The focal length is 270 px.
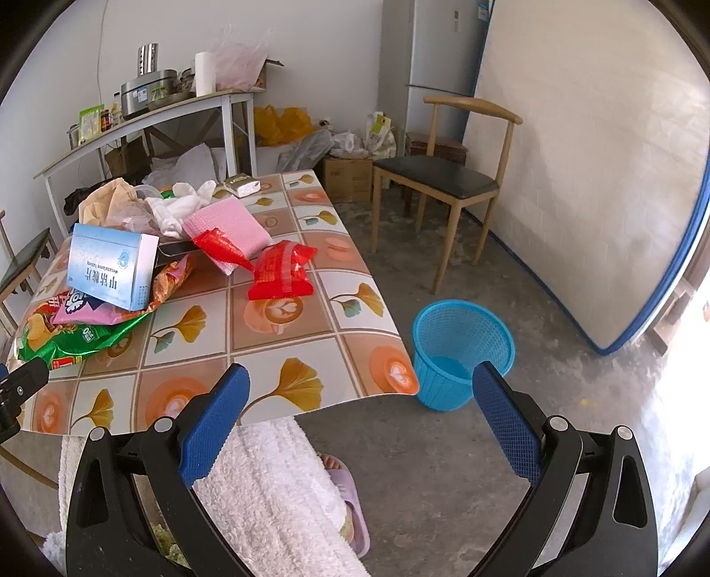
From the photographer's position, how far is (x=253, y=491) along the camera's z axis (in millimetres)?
156

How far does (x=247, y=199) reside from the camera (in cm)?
46.7

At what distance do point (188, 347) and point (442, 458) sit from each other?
649 mm

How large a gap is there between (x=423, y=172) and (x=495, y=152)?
0.723m

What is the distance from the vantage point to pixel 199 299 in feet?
0.836

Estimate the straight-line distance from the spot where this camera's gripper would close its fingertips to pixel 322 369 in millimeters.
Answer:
85

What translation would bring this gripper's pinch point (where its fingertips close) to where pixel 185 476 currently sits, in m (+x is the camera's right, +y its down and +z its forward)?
(-0.048, 0.013, -0.079)

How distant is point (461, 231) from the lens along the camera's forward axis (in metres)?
1.421

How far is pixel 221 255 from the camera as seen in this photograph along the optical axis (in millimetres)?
243

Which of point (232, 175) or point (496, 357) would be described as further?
point (232, 175)

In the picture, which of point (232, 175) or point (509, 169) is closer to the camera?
point (232, 175)

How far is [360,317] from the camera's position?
25.9 cm

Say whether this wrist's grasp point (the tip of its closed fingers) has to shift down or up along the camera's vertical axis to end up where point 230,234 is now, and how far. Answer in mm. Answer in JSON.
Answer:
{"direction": "up", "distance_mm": 99}

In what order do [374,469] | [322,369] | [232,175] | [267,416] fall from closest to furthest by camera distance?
1. [267,416]
2. [322,369]
3. [374,469]
4. [232,175]

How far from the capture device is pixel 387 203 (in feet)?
5.250

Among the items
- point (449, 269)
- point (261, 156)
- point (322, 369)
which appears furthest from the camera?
point (261, 156)

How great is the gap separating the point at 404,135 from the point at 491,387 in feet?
5.818

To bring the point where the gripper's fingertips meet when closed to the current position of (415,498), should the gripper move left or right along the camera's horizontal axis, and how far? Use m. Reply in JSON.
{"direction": "right", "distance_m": 0.127}

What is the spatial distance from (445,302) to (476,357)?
0.658ft

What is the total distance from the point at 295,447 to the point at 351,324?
6.09 inches

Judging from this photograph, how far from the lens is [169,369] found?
188 millimetres

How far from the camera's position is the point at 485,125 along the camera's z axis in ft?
4.168

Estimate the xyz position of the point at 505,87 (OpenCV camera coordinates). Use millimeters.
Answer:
(777, -1113, 1024)

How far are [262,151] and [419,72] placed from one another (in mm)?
1083

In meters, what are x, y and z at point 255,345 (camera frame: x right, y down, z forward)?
(-0.090, 0.045, 0.217)

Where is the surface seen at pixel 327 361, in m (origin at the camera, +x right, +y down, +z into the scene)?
(-0.028, 0.055, 0.212)

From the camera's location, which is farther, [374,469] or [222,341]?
[374,469]
